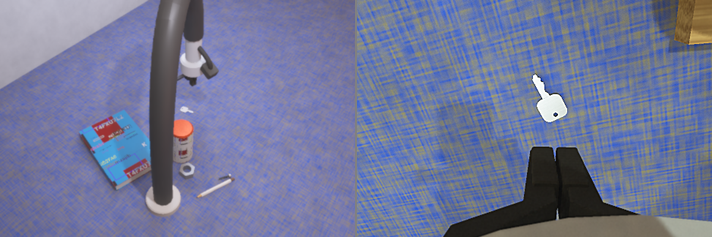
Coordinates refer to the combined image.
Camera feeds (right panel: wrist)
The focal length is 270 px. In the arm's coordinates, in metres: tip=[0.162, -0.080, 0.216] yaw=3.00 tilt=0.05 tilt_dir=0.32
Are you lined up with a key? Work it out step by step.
Key: pixel (549, 103)
Where the gripper would land: (546, 70)
Error right in the picture ≈ 0.004 m
Error up in the picture ≈ -0.027 m
Picture right, in the arm's axes = (cos(yaw), sin(yaw)) = (cos(3.00), sin(3.00)) = (-0.990, 0.141)
Picture up, in the arm's axes = (-sin(yaw), cos(yaw)) = (-0.141, -0.990)
Move = error right × picture right + error up × picture up = 0.004 × (-0.990, 0.141) + (-0.027) × (-0.141, -0.990) = (0.000, 0.027) m
New position = tip + move = (0.162, -0.080) + (0.000, 0.027) = (0.162, -0.053) m
Length of the move = √(0.000² + 0.027²) = 0.027 m
Lined up (within 0.02 m)? 0.027 ≥ 0.02, so no
